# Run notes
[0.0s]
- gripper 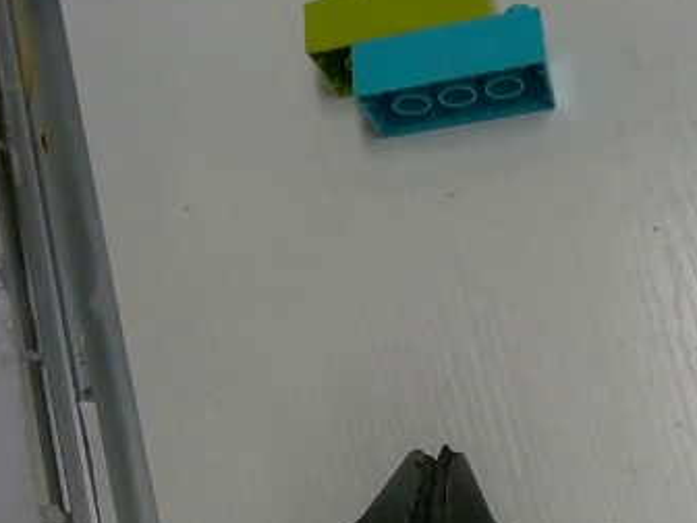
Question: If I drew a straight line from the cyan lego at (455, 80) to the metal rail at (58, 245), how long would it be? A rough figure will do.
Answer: roughly 0.17 meters

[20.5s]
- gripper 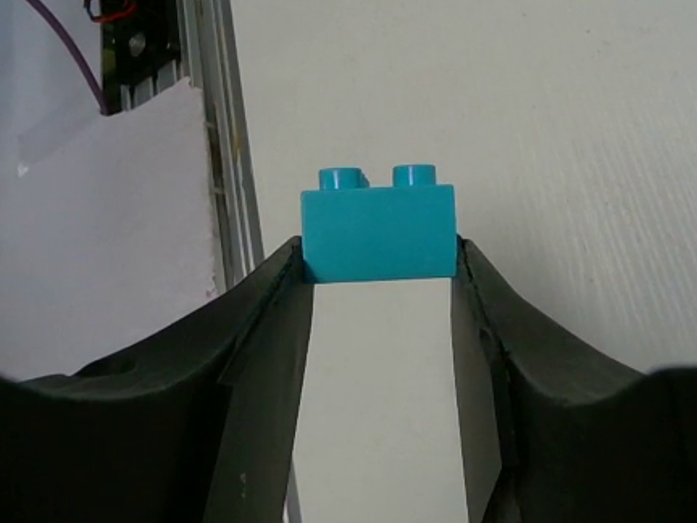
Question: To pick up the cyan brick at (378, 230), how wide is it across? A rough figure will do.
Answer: roughly 0.02 meters

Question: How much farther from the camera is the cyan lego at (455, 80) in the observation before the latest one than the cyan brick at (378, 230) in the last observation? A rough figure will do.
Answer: 0.14 meters

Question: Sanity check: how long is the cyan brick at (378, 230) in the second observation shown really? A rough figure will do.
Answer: roughly 0.03 meters

